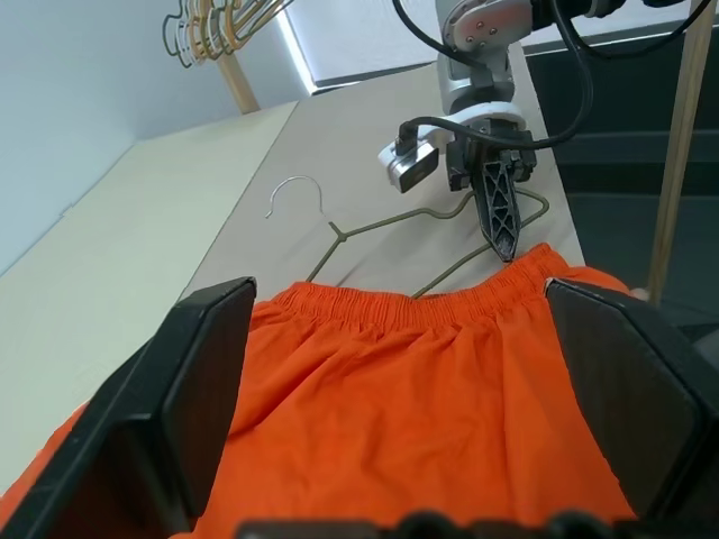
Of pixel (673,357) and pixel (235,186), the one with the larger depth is pixel (235,186).
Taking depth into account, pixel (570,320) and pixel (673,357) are 2.9 centimeters apart.
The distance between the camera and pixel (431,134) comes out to 34.4 centimeters.
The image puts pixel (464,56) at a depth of 33.8 centimeters.
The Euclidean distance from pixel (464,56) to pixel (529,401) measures 25.5 centimeters.
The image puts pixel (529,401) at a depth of 24.4 centimeters.
